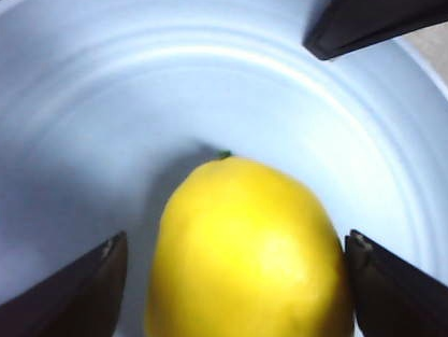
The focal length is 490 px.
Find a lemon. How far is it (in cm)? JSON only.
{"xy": [249, 323], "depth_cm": 11.4}
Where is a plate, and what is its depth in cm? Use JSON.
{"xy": [44, 135], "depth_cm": 18.9}
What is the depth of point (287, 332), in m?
0.114
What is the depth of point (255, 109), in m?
0.213
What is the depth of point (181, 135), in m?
0.213
